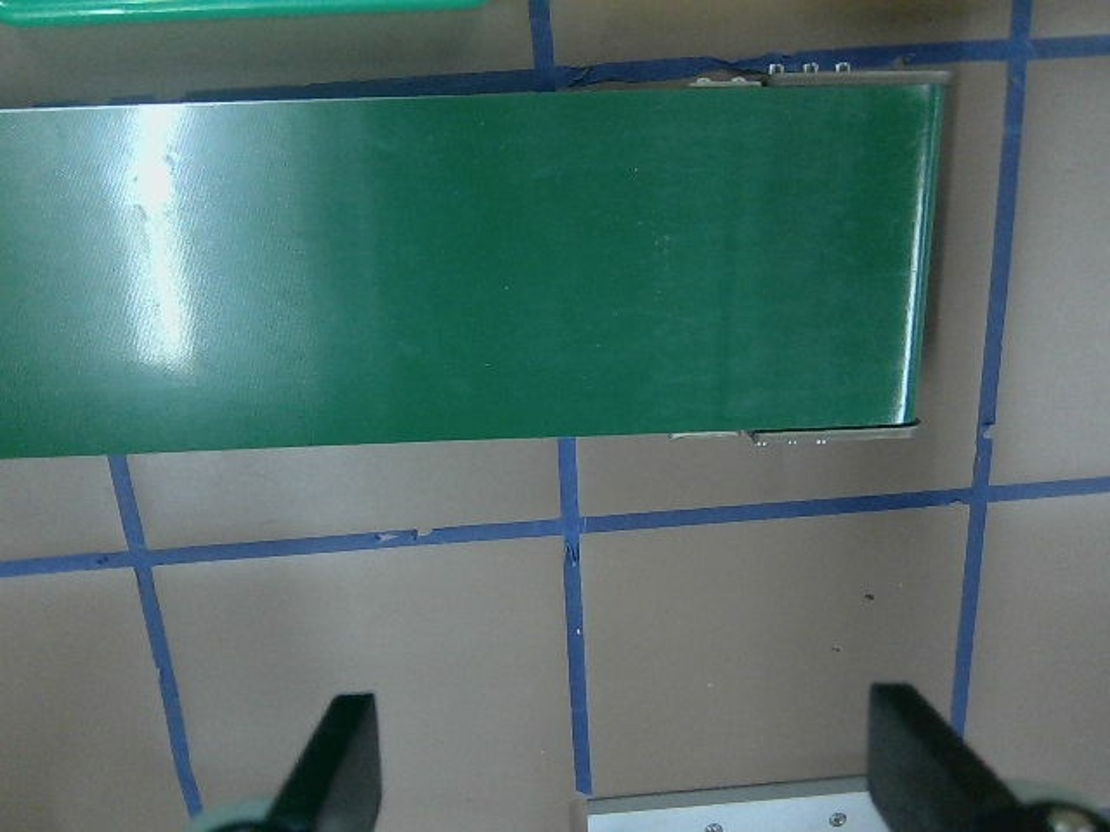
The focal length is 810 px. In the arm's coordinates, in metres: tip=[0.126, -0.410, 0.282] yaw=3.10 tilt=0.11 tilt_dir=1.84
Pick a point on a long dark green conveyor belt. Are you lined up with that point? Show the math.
Long dark green conveyor belt: pixel (642, 260)
Going straight down, the gripper lands at: (568, 441)
Gap right in the image ≈ 0.034 m
Gap up in the image ≈ 0.080 m
Image right, in the arm's axes = (cos(yaw), sin(yaw)) = (cos(3.10), sin(3.10)) = (-0.999, 0.042)
Image up, in the arm's axes = (-sin(yaw), cos(yaw)) = (-0.042, -0.999)
Move = gap right × image right + gap up × image up = 0.034 × (-0.999, 0.042) + 0.080 × (-0.042, -0.999) = (-0.037, -0.078) m
Target = tip + move = (0.126, -0.410) + (-0.037, -0.078) = (0.089, -0.488) m
Distance to move = √((-0.037)² + (-0.078)²) = 0.086 m
Lined up (within 0.02 m)? 0.086 ≥ 0.02, so no
